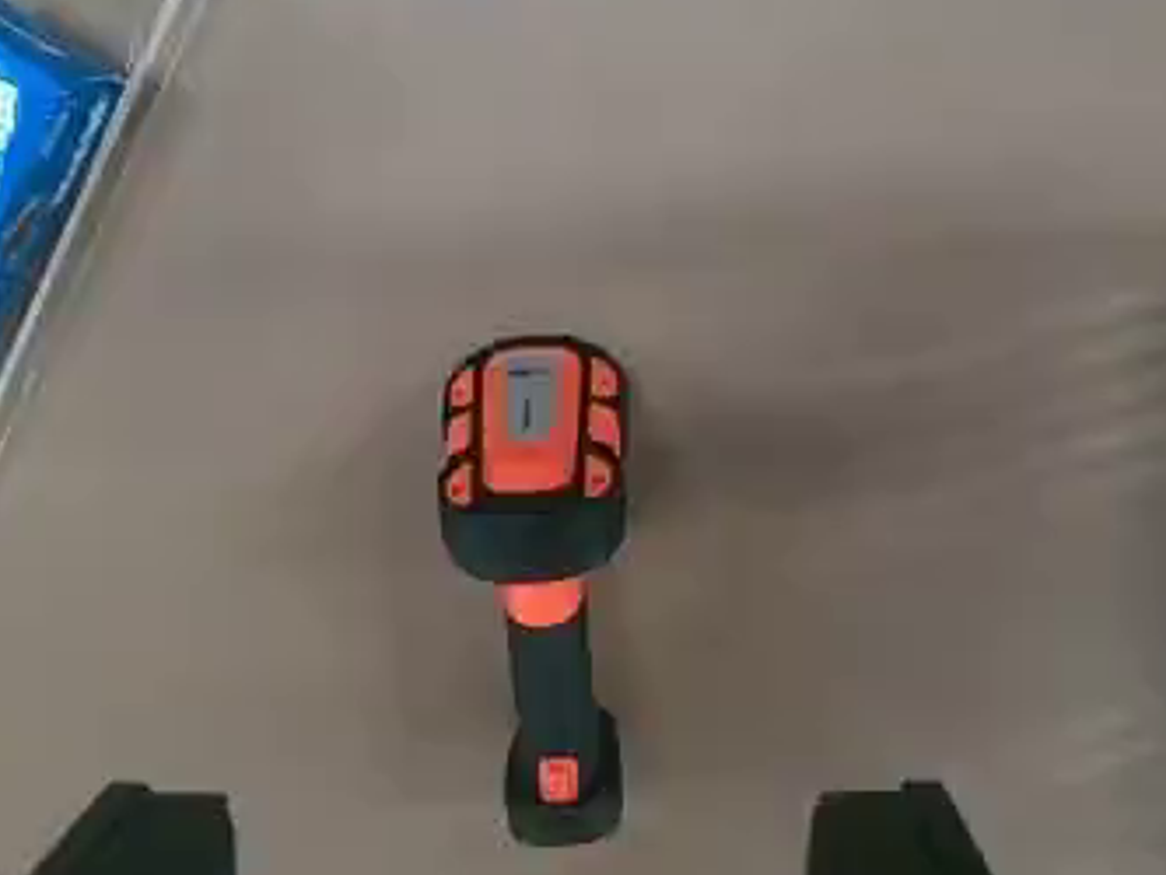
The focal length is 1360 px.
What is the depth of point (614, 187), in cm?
53.6
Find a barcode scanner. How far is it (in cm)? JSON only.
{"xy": [530, 491], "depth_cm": 48.5}
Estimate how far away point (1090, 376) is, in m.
0.556
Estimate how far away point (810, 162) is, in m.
0.533
